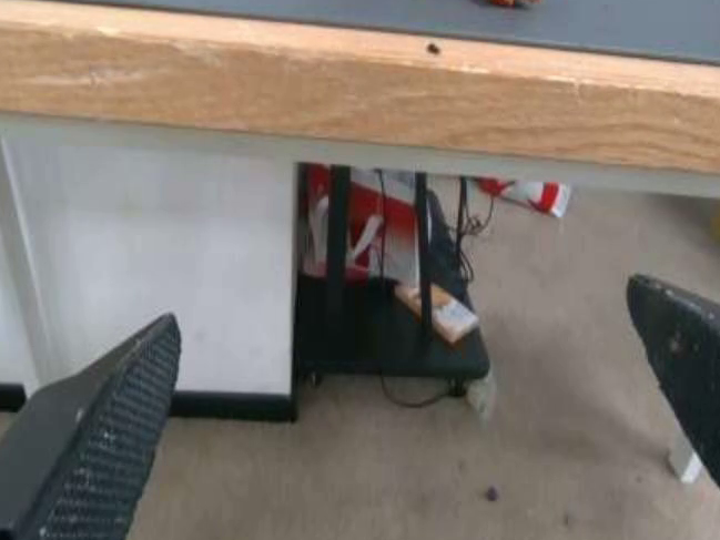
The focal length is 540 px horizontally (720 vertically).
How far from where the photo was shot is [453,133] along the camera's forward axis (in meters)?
0.17

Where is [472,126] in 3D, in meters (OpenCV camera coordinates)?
(0.036, -0.034, 0.173)

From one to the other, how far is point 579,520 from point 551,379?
30.9 centimetres

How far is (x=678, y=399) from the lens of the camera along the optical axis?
103mm

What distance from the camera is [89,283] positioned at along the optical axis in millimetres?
968

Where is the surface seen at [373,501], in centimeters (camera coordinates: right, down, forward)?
(2.4, 32.6, 100.1)

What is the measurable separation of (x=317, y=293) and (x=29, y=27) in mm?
1144

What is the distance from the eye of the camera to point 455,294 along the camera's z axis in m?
1.34

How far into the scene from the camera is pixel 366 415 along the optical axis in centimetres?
115.1

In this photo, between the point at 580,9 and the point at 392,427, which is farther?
the point at 392,427

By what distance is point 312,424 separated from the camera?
112.6 centimetres

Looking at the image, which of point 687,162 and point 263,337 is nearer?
point 687,162

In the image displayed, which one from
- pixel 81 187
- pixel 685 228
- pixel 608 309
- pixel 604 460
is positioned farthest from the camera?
pixel 685 228

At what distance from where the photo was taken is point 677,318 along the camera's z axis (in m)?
0.10

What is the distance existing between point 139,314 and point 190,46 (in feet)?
3.04

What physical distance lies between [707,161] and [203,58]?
16.6cm

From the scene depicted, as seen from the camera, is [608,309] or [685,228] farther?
[685,228]

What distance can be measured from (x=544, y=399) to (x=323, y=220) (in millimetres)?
588

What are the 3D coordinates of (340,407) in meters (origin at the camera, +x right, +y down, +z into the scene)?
(-0.044, 0.225, 1.162)

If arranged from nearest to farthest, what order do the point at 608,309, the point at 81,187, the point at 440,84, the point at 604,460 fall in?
the point at 440,84 → the point at 81,187 → the point at 604,460 → the point at 608,309

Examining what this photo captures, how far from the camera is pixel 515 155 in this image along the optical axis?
0.584ft

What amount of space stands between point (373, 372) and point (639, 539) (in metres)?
0.56

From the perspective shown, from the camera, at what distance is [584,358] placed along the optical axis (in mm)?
1336
